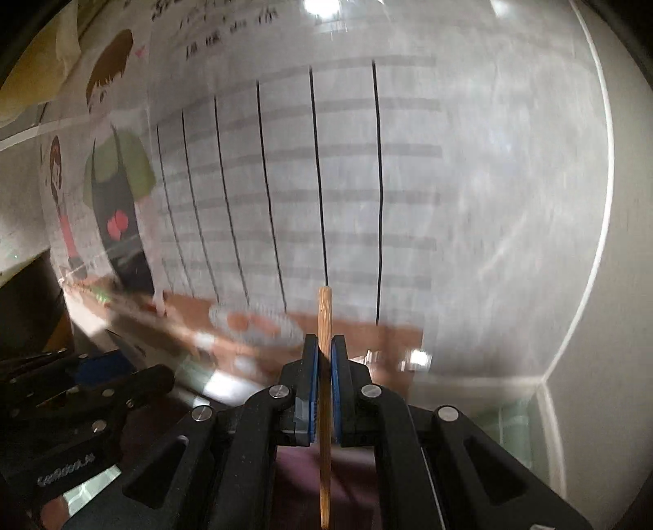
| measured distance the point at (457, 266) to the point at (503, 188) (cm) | 6.3 |
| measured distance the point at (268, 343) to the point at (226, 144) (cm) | 19.3 |
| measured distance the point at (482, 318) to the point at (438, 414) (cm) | 13.4 |
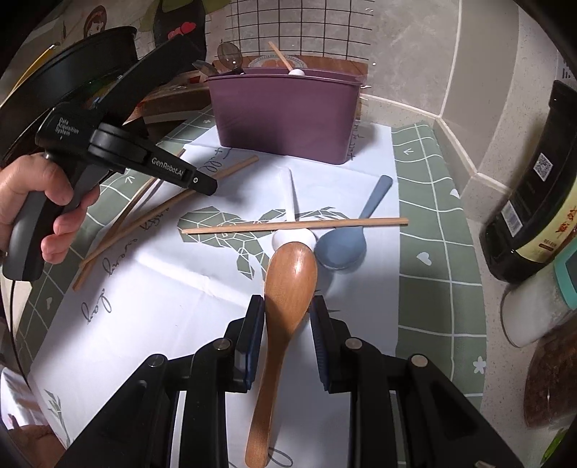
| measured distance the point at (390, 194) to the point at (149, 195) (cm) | 27.7 |
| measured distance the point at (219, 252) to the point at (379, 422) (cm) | 16.3 |
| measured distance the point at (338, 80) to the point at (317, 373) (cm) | 25.2 |
